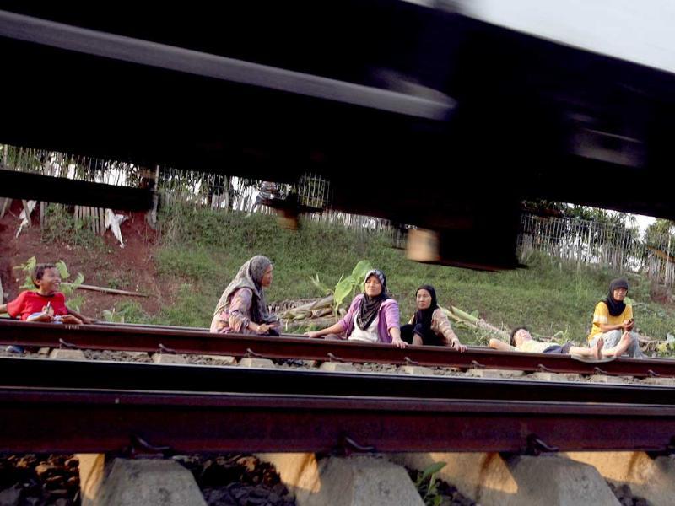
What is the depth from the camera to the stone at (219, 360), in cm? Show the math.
Edges: (205, 358), (237, 361)
Real span across the view ≈ 25.8 cm
Apparent span = √((237 - 205)² + (361 - 358)²) = 32 px
Focal length ≈ 720 px
Depth = focal length · real span / apparent span = 720 · 25.8 / 32 = 580.5 cm
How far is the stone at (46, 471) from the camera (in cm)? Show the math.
Edges: (35, 470), (54, 472)
Real span across the view ≈ 6.7 cm
Apparent span = √((54 - 35)² + (472 - 470)²) = 19 px
Depth = focal length · real span / apparent span = 720 · 6.7 / 19 = 253.9 cm
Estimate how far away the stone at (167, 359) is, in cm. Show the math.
Edges: (152, 358), (186, 359)
Real span across the view ≈ 25.5 cm
Apparent span = √((186 - 152)² + (359 - 358)²) = 34 px
Depth = focal length · real span / apparent span = 720 · 25.5 / 34 = 540.0 cm
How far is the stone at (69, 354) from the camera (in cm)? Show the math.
Edges: (49, 354), (84, 355)
Real span across the view ≈ 23.9 cm
Apparent span = √((84 - 49)² + (355 - 354)²) = 35 px
Depth = focal length · real span / apparent span = 720 · 23.9 / 35 = 491.7 cm
